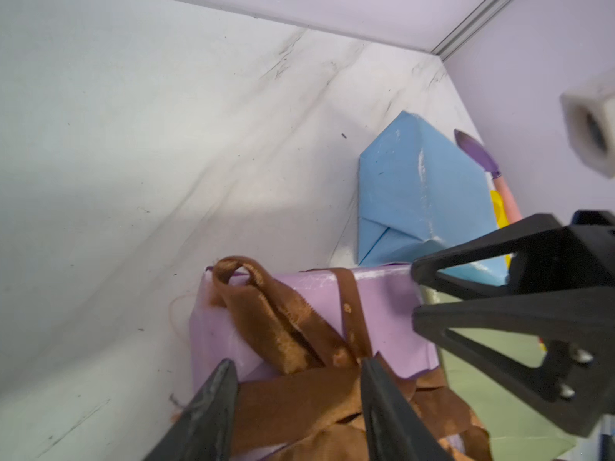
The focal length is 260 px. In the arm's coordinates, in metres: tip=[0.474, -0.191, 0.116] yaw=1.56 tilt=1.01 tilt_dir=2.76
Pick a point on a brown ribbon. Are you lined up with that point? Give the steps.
Brown ribbon: at (300, 408)
Where the gripper would land if lowered straight down: (293, 372)
Gap right in the image ≈ 0.003 m
Gap up in the image ≈ -0.012 m
Image right, in the arm's axes = (cos(yaw), sin(yaw)) = (cos(1.56), sin(1.56)) = (0.011, 1.000)
Image up, in the arm's axes = (-sin(yaw), cos(yaw)) = (-1.000, 0.011)
Move = gap right · image right + gap up · image up = 0.003 · (0.011, 1.000) + (-0.012) · (-1.000, 0.011) = (0.012, 0.003) m
New position = tip + move = (0.474, -0.191) + (0.012, 0.003) = (0.486, -0.188) m
Distance to move = √(0.012² + 0.003²) = 0.012 m
Lined up (within 0.02 m)? 0.012 < 0.02, so yes
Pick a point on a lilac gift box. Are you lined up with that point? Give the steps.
Lilac gift box: at (389, 292)
Where the gripper would land if lowered straight down: (293, 372)
Gap right in the image ≈ 0.072 m
Gap up in the image ≈ 0.039 m
Image right, in the arm's axes = (cos(yaw), sin(yaw)) = (cos(1.56), sin(1.56)) = (0.011, 1.000)
Image up, in the arm's axes = (-sin(yaw), cos(yaw)) = (-1.000, 0.011)
Move = gap right · image right + gap up · image up = 0.072 · (0.011, 1.000) + 0.039 · (-1.000, 0.011) = (-0.038, 0.072) m
New position = tip + move = (0.474, -0.191) + (-0.038, 0.072) = (0.436, -0.119) m
Distance to move = √((-0.038)² + 0.072²) = 0.081 m
Lined up (within 0.02 m)? 0.081 ≥ 0.02, so no
